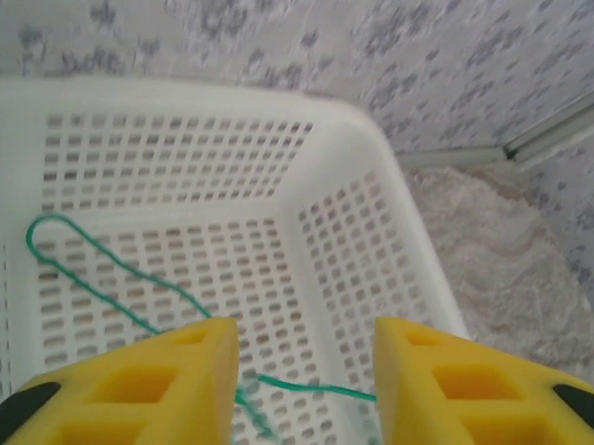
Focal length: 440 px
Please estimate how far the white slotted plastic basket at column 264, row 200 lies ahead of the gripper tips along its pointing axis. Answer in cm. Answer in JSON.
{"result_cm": 24}
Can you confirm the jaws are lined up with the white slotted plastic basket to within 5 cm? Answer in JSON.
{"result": false}
